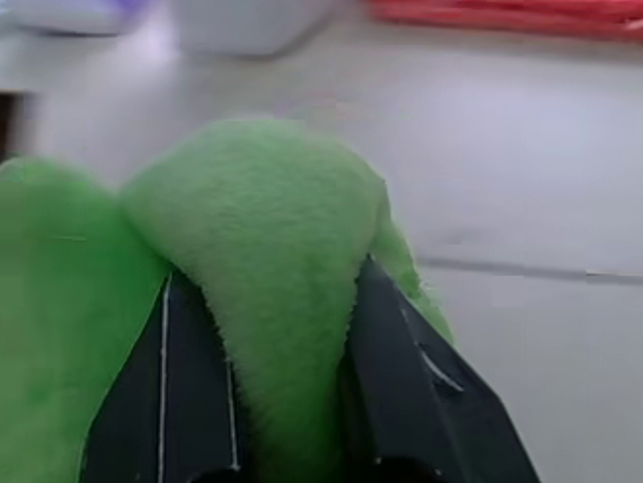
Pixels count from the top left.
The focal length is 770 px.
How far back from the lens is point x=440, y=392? Approximately 6.9 centimetres
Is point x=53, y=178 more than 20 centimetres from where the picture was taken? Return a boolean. False
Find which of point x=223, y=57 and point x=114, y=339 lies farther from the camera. Point x=223, y=57
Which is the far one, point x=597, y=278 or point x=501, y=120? Point x=501, y=120
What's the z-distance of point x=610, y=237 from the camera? Approximately 29.8 centimetres
